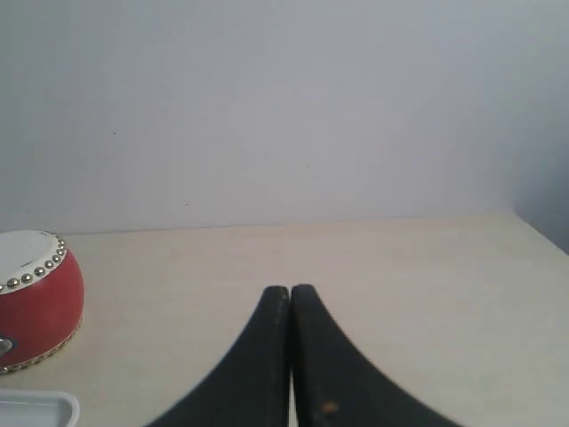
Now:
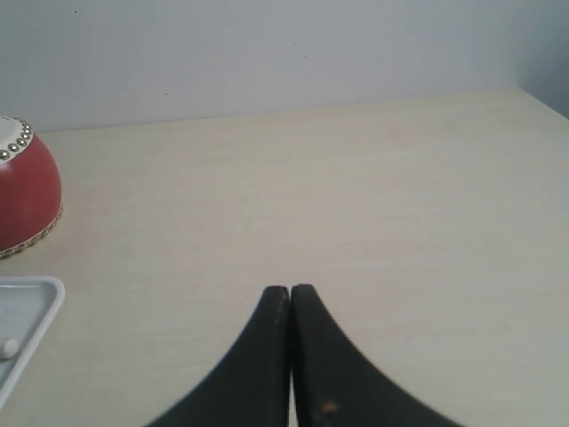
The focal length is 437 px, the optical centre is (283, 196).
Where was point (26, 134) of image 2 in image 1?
[61, 251]
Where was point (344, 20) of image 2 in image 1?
[352, 149]
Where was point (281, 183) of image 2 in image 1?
hidden
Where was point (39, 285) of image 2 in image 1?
[55, 403]
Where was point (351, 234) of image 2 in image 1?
hidden
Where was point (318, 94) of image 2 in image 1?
[327, 211]
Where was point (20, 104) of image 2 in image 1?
[52, 208]
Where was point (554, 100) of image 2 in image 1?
[550, 227]
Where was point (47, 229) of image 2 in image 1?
[66, 340]
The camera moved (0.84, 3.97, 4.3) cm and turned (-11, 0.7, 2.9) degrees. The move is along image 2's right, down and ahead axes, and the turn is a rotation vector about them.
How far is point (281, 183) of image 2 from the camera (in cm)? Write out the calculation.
Same point in image 1: hidden, so can't triangulate
Estimated depth ≈ 51.6 cm
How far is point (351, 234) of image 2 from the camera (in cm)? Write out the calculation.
Same point in image 1: hidden, so can't triangulate
Estimated depth ≈ 43.1 cm
